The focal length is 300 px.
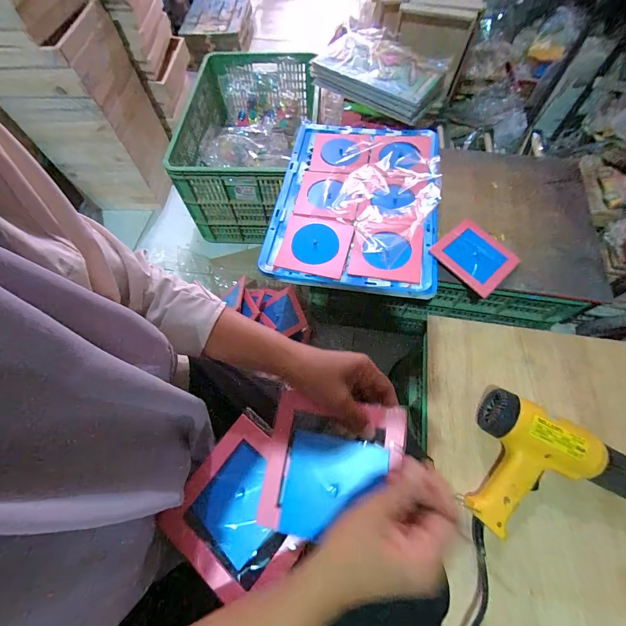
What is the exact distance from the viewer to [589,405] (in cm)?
50.3

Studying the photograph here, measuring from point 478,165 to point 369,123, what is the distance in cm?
31.3

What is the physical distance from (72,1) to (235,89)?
1.615 feet

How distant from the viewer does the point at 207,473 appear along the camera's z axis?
1.133ft

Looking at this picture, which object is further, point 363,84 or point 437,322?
point 363,84

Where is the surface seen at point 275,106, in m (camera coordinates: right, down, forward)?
(-0.144, -0.792, 1.145)

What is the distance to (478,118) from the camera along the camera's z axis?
1208 millimetres

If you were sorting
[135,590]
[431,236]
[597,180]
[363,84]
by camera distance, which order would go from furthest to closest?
[597,180] → [363,84] → [431,236] → [135,590]

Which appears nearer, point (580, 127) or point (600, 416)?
point (600, 416)

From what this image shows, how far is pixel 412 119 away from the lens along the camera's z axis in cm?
80.3

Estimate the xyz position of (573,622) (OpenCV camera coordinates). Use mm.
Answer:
(335, 399, 387)

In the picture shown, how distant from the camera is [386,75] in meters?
0.795

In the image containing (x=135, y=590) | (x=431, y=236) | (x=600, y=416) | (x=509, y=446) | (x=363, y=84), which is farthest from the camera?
(x=363, y=84)

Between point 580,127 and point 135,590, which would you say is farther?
point 580,127

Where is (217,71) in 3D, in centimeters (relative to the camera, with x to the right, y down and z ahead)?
(-35.4, -89.2, 110.1)

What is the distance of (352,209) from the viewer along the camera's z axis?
2.220 ft

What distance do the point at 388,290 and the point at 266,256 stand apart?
26.0 cm

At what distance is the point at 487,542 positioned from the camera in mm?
419

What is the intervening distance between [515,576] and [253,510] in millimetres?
375

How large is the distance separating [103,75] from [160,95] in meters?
0.243

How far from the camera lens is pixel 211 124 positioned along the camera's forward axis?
42.14 inches

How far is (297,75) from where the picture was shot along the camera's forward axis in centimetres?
110.4

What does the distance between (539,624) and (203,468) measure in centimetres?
46.9
